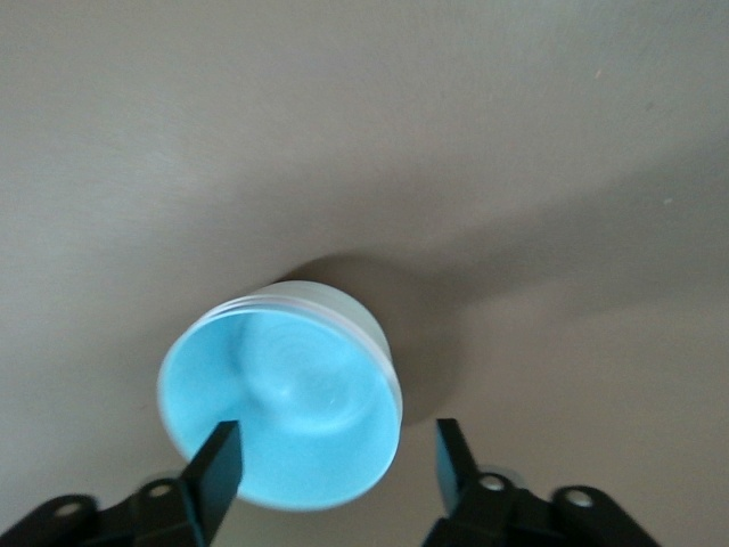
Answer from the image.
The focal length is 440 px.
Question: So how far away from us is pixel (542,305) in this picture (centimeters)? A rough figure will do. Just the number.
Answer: 23

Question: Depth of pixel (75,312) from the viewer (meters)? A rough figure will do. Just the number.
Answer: 0.28

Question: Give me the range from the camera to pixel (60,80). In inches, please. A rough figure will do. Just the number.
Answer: 9

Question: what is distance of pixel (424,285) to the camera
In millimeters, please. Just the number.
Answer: 237

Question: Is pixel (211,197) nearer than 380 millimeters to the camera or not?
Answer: yes

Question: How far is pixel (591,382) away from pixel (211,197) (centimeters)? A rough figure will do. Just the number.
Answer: 23

